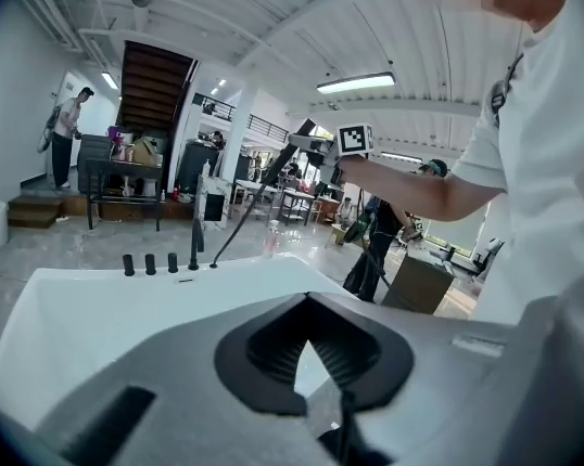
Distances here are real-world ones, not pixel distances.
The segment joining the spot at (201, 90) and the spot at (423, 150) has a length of eight hundred ninety-two centimetres.
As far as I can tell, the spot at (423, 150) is three hundred nine centimetres from the camera.
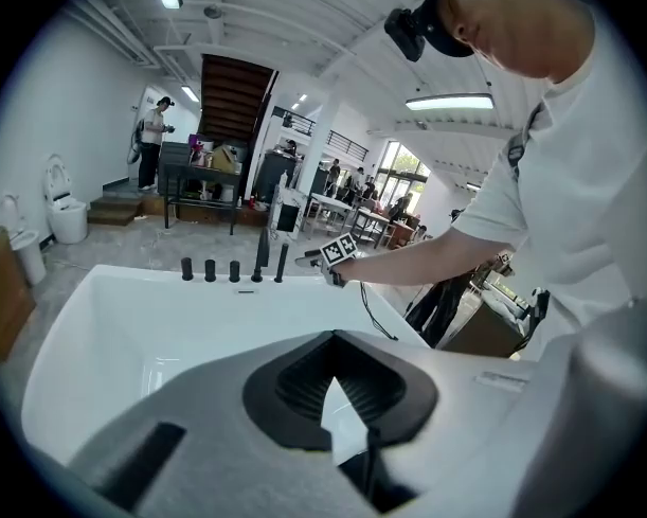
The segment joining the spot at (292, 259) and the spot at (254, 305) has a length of one hundred fifty-seven centimetres.
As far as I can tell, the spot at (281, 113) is five hundred seventy-eight centimetres from the camera.
